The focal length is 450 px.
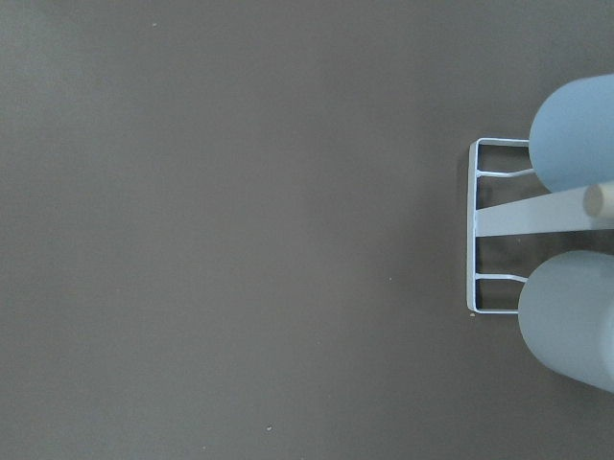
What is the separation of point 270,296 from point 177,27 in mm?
223

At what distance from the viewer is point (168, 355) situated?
0.340m

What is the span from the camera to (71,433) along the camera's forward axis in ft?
1.105

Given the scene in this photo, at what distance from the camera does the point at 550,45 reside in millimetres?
351

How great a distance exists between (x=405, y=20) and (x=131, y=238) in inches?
10.73

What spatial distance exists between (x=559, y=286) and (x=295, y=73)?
0.238 m

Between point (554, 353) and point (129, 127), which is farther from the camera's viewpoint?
point (129, 127)

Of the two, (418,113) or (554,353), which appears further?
(418,113)

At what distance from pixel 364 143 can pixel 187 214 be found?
5.79 inches

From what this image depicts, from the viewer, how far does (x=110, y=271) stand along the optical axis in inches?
13.47

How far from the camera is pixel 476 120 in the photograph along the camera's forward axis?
0.347 metres

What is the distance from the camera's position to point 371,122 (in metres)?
0.347

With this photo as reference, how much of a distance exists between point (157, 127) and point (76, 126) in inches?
2.51

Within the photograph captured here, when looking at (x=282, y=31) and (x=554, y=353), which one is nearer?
(x=554, y=353)

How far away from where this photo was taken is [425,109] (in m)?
0.348

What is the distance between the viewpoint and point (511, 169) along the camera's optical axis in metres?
0.347

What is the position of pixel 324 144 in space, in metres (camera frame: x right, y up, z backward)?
(0.013, 0.069, -0.346)

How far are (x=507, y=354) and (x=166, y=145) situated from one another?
0.307m

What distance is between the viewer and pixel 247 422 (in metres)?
0.338

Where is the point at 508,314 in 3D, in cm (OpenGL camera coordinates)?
(15.4, -6.3, -34.1)

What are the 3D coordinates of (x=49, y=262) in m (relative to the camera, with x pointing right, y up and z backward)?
(-0.198, -0.023, -0.342)
